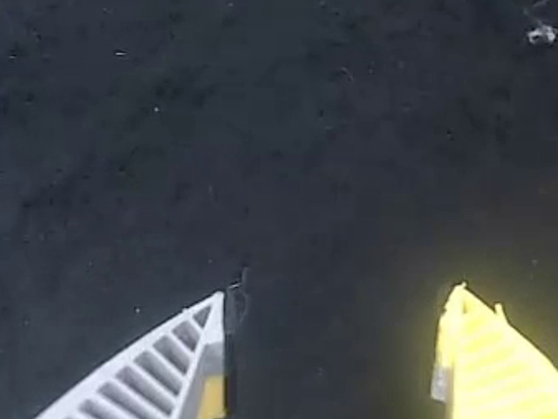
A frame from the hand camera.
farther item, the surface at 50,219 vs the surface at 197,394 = the surface at 50,219
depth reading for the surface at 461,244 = 20.9 cm
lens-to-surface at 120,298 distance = 20.0 cm
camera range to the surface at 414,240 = 20.8 cm
